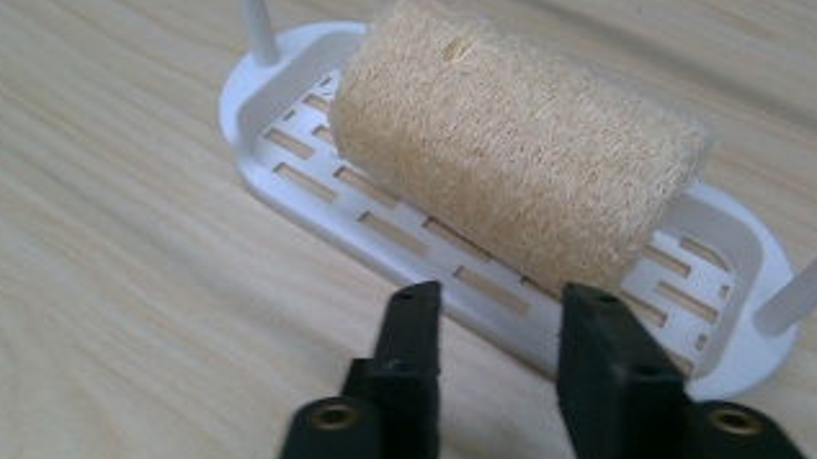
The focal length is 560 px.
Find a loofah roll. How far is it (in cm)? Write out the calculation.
Pixel: (524, 148)
Endpoints: (345, 67), (659, 224)
Size in pixels = √((659 − 345)² + (224 − 67)²) = 351 px
Actual size ≈ 7.7 cm
Distance = focal length × actual size ÷ size in pixels = 560 × 7.7 ÷ 351 = 12.3 cm
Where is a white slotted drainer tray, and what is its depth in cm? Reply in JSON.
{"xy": [710, 272], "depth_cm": 15.4}
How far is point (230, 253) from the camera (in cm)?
15.4
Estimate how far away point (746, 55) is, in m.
0.200
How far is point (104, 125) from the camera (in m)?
0.174
